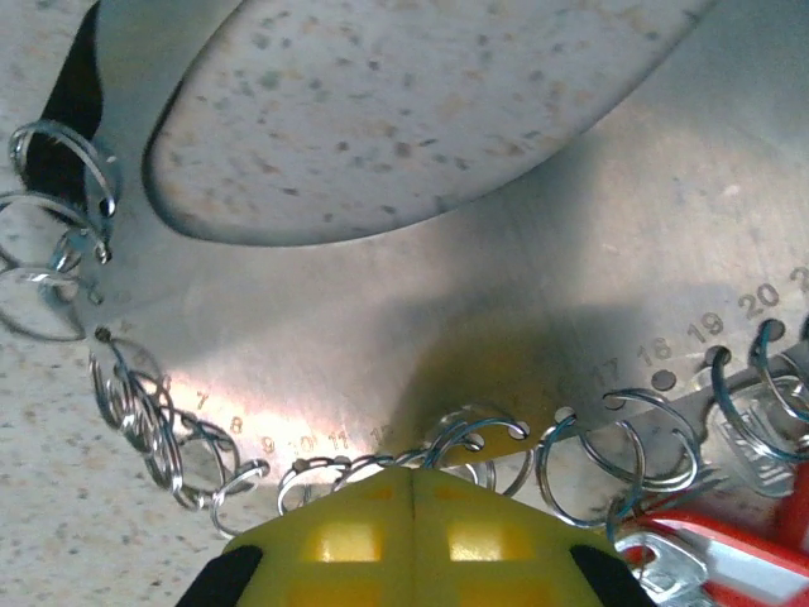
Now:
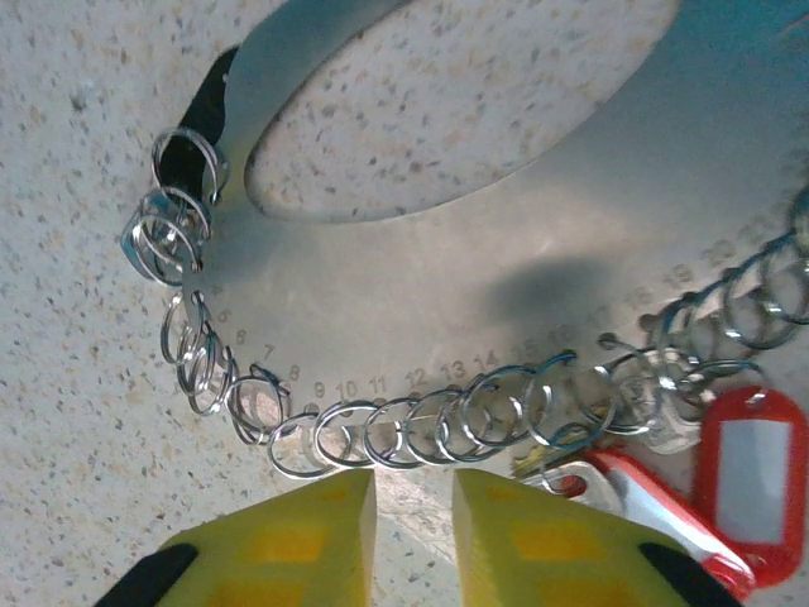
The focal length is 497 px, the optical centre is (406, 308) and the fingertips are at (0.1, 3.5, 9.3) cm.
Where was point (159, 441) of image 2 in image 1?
[136, 508]
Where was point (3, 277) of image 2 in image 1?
out of view
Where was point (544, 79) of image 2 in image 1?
[572, 5]
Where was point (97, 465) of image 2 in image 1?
[69, 539]
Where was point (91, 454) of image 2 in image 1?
[58, 528]
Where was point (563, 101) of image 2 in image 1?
[602, 37]
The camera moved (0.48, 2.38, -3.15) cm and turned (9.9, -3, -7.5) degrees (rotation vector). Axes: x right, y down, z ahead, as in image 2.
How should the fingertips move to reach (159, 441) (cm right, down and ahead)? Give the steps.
In image 1: (136, 508)
Lens distortion: small
With the camera's turn undone = (136, 508) rotated by (-9.9, 3, 7.5) degrees = (118, 569)
Shift in y = 569 − 441 = 128 px
Pixels from centre = 569 − 308 = 261 px
Depth = (focal length × move down − pixels from centre × move ahead) / shift = (497 × 2.38 − 261 × (-3.15)) / 128 = (1182.86 − (-822.15)) / 128 = 2005.01 / 128 = 15.7 cm
Right of the camera = (x − centre x) × depth / focal length = (159 − 406) × 15.7 / 497 = -7.8 cm
Down from the camera = (y − centre y) × depth / focal length = (441 − 308) × 15.7 / 497 = 4.2 cm
From the fingertips = (right, down, depth) − fingertips = (-7.8, 4.2, 15.7) − (0.1, 3.5, 9.3) = (-7.9, 0.7, 6.4) cm
If I closed now, would that point be between the fingertips? no
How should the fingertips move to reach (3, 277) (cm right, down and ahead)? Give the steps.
In image 1: out of view, so can't triangulate
Depth ≈ 16.6 cm
Right of the camera ≈ -13.7 cm
Down from the camera ≈ -1.1 cm
From the fingertips = (right, down, depth) − fingertips = (-13.7, -1.1, 16.6) − (0.1, 3.5, 9.3) = (-13.8, -4.6, 7.3) cm
If I closed now, would that point be between the fingertips? no
